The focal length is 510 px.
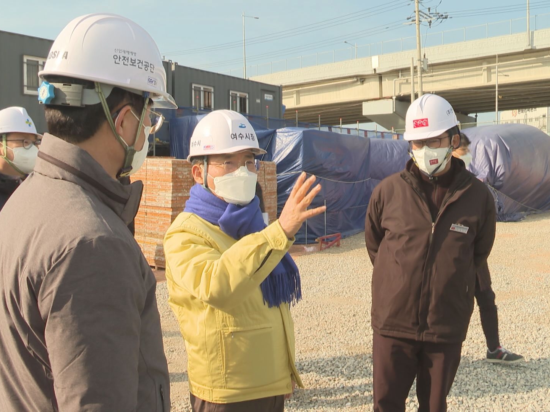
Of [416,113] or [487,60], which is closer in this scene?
[416,113]

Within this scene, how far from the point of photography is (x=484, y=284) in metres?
4.94

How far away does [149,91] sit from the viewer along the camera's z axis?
1455mm

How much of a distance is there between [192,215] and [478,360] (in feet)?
13.3

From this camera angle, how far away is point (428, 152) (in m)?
3.39

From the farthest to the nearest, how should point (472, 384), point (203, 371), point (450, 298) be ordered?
point (472, 384)
point (450, 298)
point (203, 371)

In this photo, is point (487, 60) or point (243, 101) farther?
point (487, 60)

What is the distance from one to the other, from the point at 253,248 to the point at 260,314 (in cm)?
58

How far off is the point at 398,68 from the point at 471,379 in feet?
120

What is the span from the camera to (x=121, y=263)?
1.16 meters

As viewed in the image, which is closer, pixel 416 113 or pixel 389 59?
pixel 416 113

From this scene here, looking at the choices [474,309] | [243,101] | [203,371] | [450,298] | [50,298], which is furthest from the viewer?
[243,101]

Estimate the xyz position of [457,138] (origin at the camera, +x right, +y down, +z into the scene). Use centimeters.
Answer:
(123, -45, 346)

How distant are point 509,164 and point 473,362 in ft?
48.9

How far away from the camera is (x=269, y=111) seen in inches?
1029

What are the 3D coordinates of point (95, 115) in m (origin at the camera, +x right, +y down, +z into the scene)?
(-0.47, -0.24, 1.35)

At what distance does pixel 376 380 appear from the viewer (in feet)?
10.6

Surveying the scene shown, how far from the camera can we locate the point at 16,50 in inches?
586

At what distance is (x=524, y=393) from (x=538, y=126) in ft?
192

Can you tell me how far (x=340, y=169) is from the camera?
46.6ft

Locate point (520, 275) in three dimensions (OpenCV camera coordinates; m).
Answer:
(4.68, 1.32, 9.81)

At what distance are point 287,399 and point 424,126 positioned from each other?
99.5 inches

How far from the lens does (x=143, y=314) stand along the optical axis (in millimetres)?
1301
